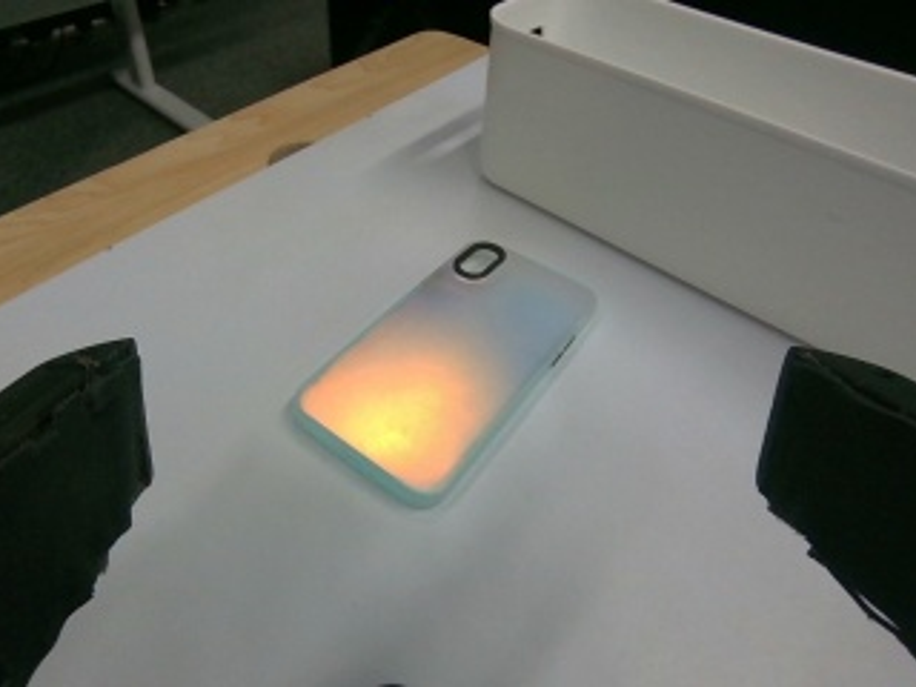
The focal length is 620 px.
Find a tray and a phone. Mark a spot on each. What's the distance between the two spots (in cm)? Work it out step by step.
Tray: at (748, 144), depth ≈ 25.6 cm
Phone: at (445, 376), depth ≈ 26.9 cm
Gap in the image plane ≈ 15.9 cm
Depth gap = 26.9 - 25.6 = 1.3 cm
Distance = √(gap in the image plane² + depth gap²) = √(15.9² + 1.3²) = 16.0 cm
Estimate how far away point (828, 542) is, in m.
0.07
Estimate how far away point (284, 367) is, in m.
0.27
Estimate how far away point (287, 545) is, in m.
0.22
